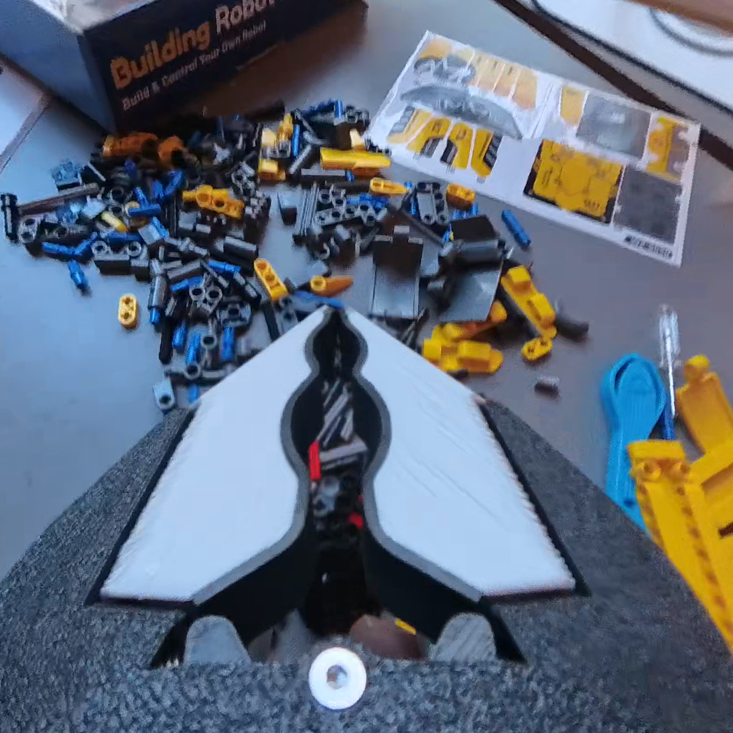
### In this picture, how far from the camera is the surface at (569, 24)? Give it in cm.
36.5 centimetres

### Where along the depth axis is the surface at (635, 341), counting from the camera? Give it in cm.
25.0 centimetres

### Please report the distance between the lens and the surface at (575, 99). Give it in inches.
13.0 inches

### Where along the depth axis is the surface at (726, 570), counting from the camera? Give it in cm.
18.8 centimetres

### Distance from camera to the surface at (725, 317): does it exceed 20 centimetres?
Yes

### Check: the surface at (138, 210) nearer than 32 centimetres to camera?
Yes

